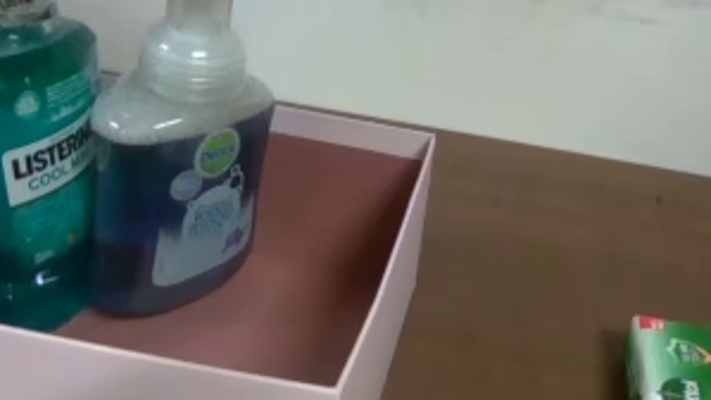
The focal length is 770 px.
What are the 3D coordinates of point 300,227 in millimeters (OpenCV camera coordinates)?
(-28, 15, 422)

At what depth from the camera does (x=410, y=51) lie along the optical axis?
60.5 centimetres

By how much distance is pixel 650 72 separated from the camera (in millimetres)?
570

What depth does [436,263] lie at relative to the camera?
45.2cm

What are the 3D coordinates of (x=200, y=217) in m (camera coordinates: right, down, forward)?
(-0.065, 0.008, 0.343)

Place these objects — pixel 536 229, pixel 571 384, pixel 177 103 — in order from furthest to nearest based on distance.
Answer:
pixel 536 229 > pixel 571 384 > pixel 177 103

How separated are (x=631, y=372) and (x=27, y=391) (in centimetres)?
25.1

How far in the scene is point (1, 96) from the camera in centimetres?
30.7

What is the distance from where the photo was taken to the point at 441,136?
0.61 m

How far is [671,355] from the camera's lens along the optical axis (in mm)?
345

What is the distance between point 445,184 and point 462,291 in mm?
130

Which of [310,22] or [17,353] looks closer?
[17,353]

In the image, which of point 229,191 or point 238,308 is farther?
point 238,308

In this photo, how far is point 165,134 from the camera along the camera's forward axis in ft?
1.02

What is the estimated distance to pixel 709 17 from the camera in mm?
542

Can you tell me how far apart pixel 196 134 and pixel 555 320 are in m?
0.22

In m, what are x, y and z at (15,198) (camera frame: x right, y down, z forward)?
(-0.134, 0.000, 0.325)

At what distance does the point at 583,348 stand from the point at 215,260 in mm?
191

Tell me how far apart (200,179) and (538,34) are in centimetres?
34.1

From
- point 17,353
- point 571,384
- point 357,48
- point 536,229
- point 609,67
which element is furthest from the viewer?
point 357,48

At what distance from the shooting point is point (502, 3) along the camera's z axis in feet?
1.88

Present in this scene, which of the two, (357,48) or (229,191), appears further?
(357,48)

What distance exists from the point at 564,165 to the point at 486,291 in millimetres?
200
